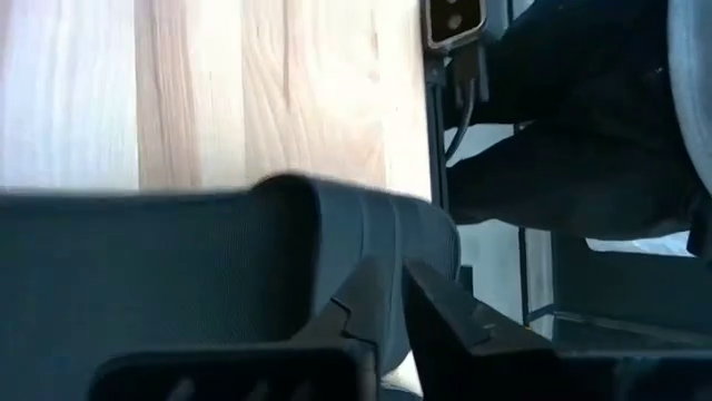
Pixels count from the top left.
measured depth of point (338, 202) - 18.1 cm
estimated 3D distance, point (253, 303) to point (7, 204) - 10.0 cm
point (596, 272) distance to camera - 173.7 cm
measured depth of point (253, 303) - 17.6 cm
